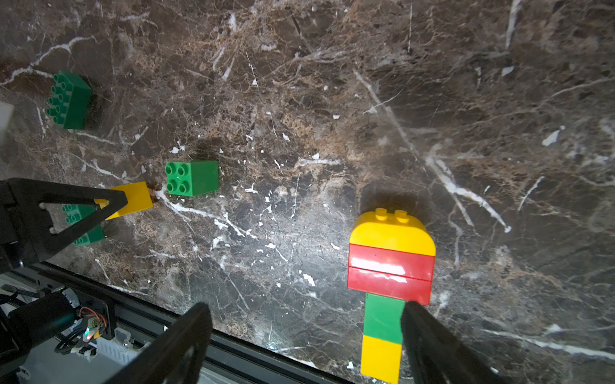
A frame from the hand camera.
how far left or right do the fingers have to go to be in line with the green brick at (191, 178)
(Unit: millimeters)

Close to 116 mm left.

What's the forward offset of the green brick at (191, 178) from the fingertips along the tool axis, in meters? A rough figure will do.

Approx. 0.13 m.

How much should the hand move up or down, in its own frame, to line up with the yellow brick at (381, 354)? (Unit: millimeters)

Go 115 mm down.

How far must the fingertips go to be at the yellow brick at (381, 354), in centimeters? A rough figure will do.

That's about 14 cm.

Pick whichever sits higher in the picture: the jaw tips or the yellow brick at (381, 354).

The jaw tips are higher in the picture.

